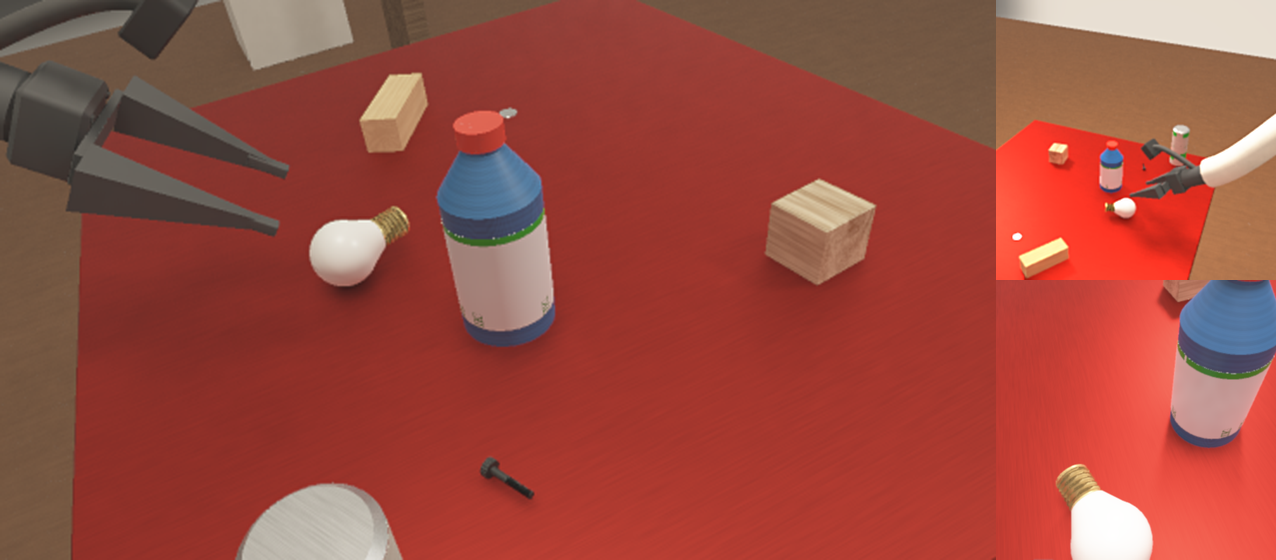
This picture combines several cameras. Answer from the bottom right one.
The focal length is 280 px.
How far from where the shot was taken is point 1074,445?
0.843 ft

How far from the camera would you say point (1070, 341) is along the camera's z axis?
1.132 feet

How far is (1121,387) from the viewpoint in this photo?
29.7 centimetres

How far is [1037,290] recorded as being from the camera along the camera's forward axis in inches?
16.43

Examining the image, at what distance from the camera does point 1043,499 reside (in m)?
0.228

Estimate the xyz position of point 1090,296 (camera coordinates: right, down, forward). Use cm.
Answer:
(-6.5, -17.5, 40.3)

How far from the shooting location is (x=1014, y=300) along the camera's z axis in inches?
15.87

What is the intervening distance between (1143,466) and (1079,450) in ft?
0.194

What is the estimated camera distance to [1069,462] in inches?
9.74

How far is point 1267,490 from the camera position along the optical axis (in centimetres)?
22.5

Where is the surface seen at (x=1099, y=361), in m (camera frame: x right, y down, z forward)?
(-0.042, -0.066, 0.322)

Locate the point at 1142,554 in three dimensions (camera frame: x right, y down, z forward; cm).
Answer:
(0.4, 7.8, 16.5)

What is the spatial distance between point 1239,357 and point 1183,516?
0.407 ft

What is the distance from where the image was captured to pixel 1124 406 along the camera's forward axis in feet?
0.927
